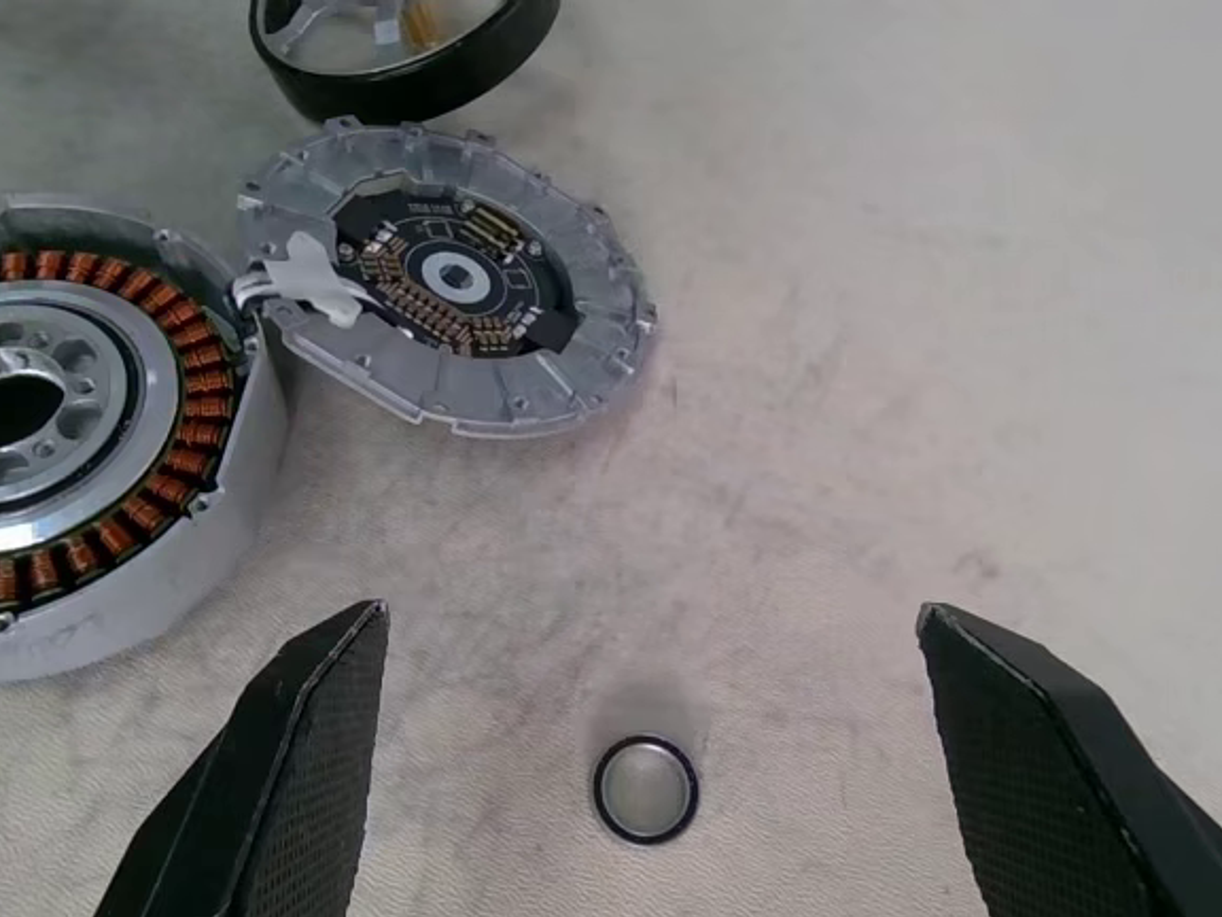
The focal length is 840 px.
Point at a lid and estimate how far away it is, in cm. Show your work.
Location: (421, 266)
Edge pixels: (264, 169), (626, 387)
Size in the image = √((626 - 264)² + (387 - 169)²) = 423 px
Physical size ≈ 9.0 cm
Depth = focal length × physical size / size in the image = 840 × 9.0 / 423 = 17.9 cm
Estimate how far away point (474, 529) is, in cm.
17.5
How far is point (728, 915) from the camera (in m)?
0.14
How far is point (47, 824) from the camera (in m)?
0.14
